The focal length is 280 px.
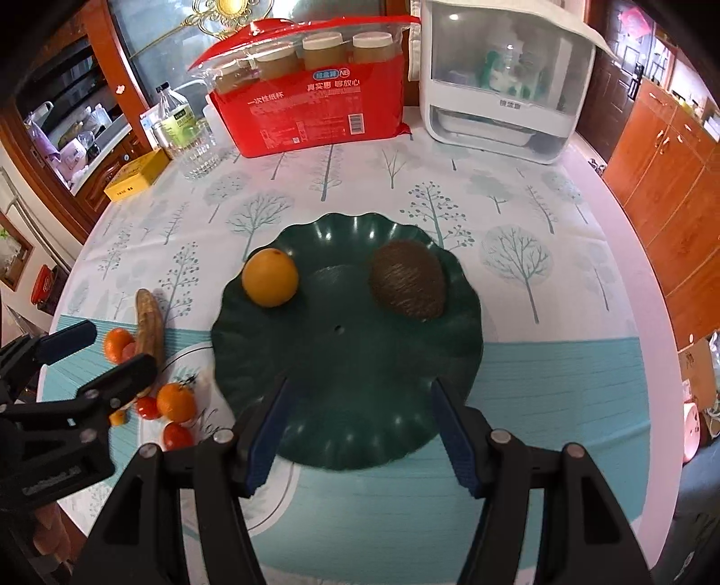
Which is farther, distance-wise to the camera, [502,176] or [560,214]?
[502,176]

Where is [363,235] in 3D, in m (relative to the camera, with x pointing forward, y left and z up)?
(0.278, -0.002, 0.077)

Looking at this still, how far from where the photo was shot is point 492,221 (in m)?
0.296

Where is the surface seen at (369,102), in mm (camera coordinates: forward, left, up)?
(320, -12, 305)

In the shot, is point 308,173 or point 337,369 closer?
point 337,369

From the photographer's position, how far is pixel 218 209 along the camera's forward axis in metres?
0.352

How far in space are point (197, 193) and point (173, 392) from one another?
0.347 meters

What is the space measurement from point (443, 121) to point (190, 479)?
48.3cm

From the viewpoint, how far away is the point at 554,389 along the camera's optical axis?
0.206 metres

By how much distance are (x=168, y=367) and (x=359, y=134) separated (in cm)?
42.9

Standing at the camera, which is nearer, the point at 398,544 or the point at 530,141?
the point at 398,544

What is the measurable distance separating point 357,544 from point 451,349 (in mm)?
186

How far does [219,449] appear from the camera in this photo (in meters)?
0.066

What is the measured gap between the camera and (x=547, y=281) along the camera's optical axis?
255 millimetres

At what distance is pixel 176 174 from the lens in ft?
1.424

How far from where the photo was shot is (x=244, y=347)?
9.37 inches

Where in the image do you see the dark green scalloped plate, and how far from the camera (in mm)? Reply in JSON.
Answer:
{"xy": [351, 360], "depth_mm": 231}

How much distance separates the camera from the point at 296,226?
0.279 metres

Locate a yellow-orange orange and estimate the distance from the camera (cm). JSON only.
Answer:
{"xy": [270, 278], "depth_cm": 22.7}
